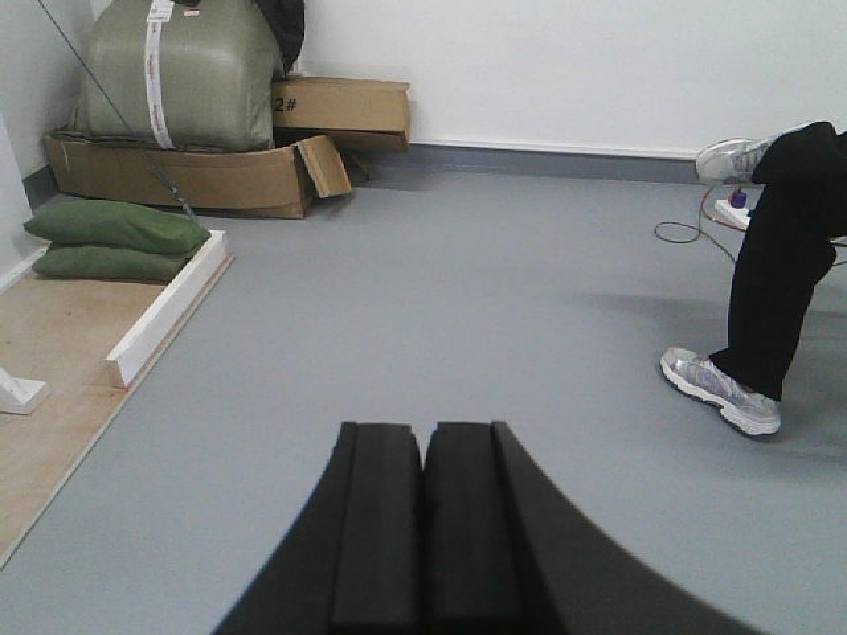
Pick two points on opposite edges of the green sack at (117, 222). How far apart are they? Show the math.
Physical span ≈ 12.4 cm
Endpoints: (115, 245), (119, 203)
Span in pixels = √((119 − 115)² + (245 − 203)²) = 42 px
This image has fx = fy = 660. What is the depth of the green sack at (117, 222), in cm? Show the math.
Depth = focal length × physical span ÷ span in pixels = 660 × 12.4 ÷ 42 = 194.9 cm
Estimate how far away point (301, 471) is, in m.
1.327
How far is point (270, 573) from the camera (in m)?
0.090
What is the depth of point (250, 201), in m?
2.285
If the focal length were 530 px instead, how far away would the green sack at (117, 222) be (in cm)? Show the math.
Depth = focal length × physical span ÷ span in pixels = 530 × 12.4 ÷ 42 = 156.5 cm
